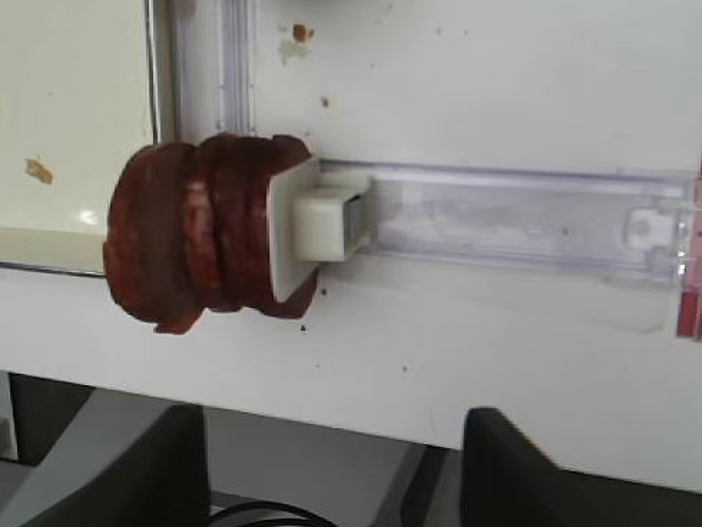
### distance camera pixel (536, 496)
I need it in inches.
3.4 in.

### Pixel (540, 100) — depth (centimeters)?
23.1 cm.

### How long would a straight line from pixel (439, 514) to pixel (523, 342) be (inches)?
15.4 in.

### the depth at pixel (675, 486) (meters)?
0.252 m.

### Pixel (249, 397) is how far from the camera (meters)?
0.294 m.

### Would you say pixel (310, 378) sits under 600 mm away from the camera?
Yes.

